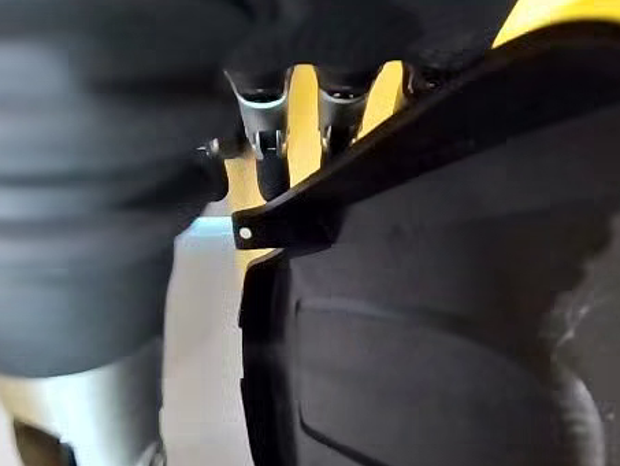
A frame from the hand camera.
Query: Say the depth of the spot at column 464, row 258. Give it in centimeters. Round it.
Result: Approximately 11 cm.
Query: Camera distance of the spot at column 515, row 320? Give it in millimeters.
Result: Close to 100 mm.
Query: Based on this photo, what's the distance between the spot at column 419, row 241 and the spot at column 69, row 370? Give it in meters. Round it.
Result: Roughly 0.09 m in a straight line.
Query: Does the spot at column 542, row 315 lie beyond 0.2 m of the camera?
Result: no
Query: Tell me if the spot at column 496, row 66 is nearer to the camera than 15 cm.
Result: yes
